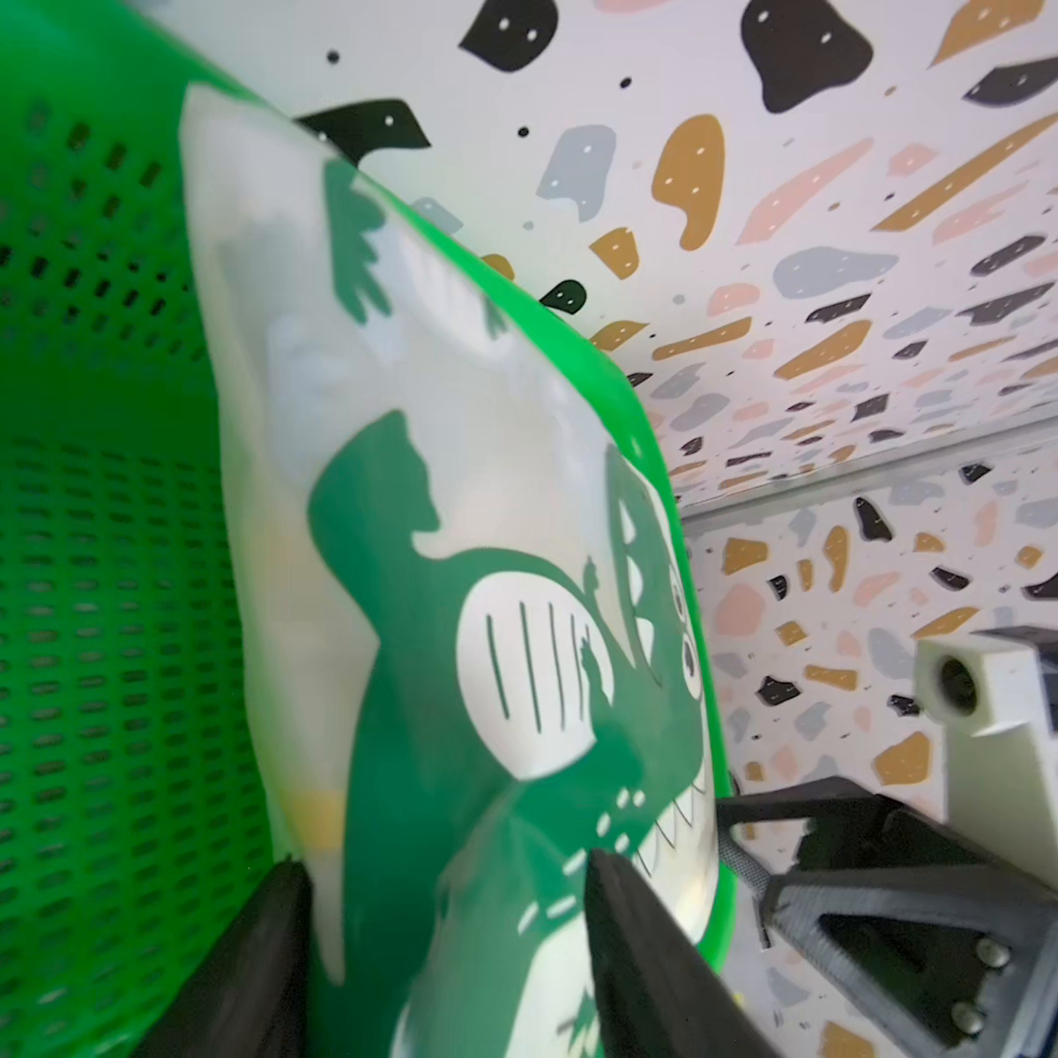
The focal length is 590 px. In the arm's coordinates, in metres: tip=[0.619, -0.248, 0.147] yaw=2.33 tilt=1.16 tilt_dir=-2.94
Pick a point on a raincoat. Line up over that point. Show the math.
Raincoat: at (441, 550)
Going straight down, the gripper lands at: (115, 862)
Offset right in the image ≈ -0.023 m (as if seen from straight overhead; perspective puts the point's pixel right of the landing spot)
Offset up in the image ≈ 0.043 m
Image right, in the arm's axes = (cos(yaw), sin(yaw)) = (cos(2.33), sin(2.33)) = (-0.688, 0.725)
Image up, in the arm's axes = (-sin(yaw), cos(yaw)) = (-0.725, -0.688)
Move = offset right * image right + offset up * image up = -0.023 * (-0.688, 0.725) + 0.043 * (-0.725, -0.688) = (-0.015, -0.046) m
Goal = tip + move = (0.619, -0.248) + (-0.015, -0.046) = (0.604, -0.294) m
Length of the move = sqrt((-0.015)^2 + (-0.046)^2) = 0.048 m
Lined up before moving (within 0.02 m)? 0.048 >= 0.02, so no
